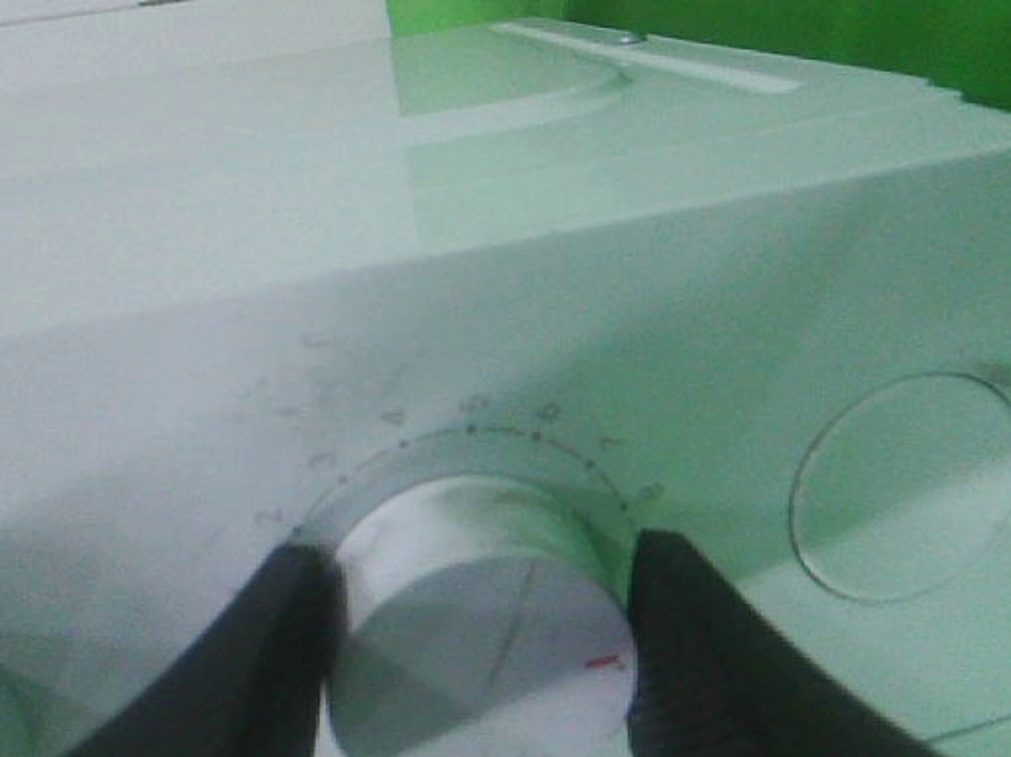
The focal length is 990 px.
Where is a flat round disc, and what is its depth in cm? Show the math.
Pixel: (908, 485)
Edges: (806, 573), (1006, 397)
Apparent span = √((1006 - 806)² + (573 - 397)²) = 266 px
Physical span ≈ 3.5 cm
Distance from the camera = focal length × physical span / apparent span = 990 × 3.5 / 266 = 13.0 cm
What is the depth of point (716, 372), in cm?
12.3
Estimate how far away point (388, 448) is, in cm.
11.7
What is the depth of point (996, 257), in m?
0.124
